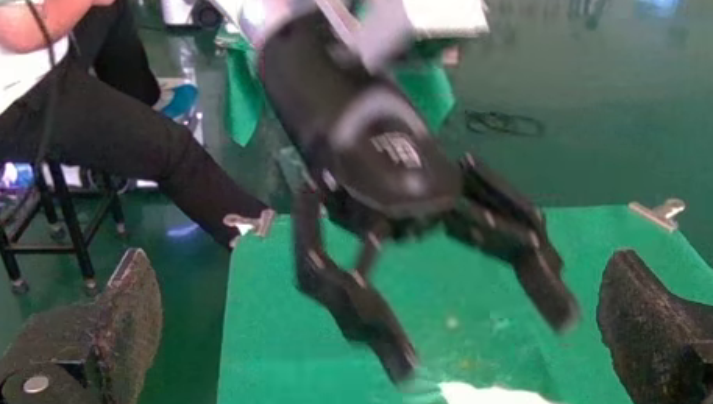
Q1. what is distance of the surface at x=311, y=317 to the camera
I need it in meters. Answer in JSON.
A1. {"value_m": 0.748}

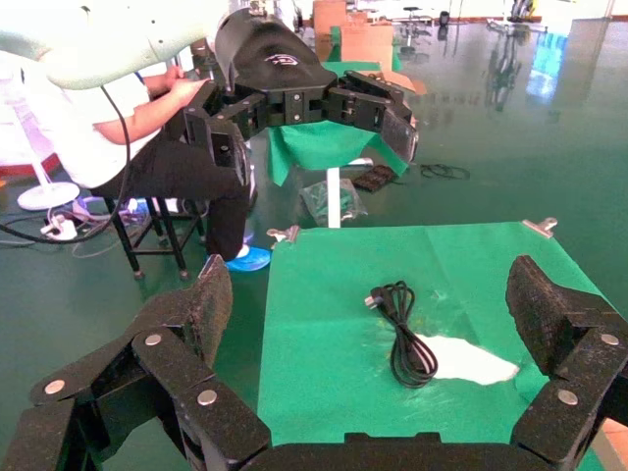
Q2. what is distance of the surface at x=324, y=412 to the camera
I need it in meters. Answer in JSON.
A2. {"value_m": 0.561}

